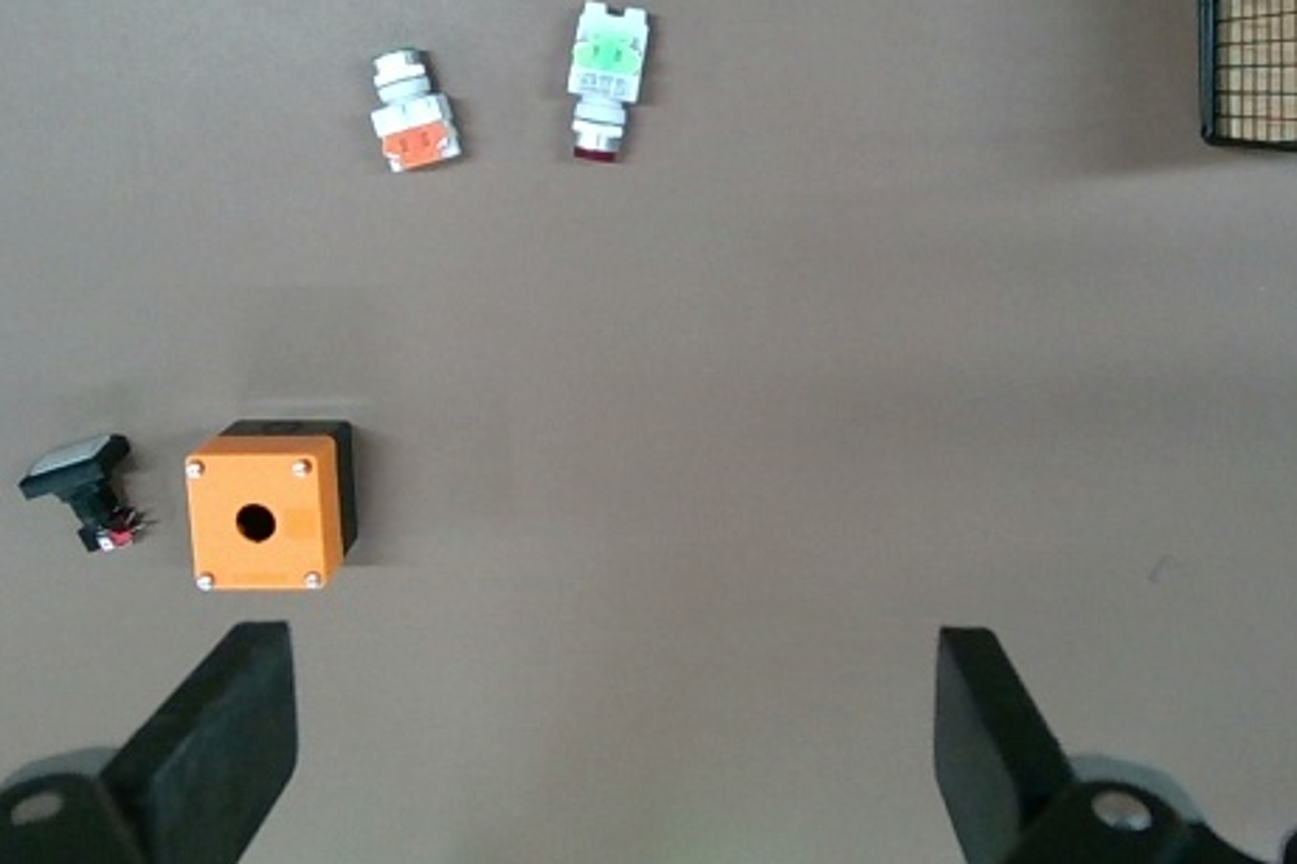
depth to the orange box located at (271, 488) = 58.4 cm
the orange box located at (271, 488) span across = 8.5 cm
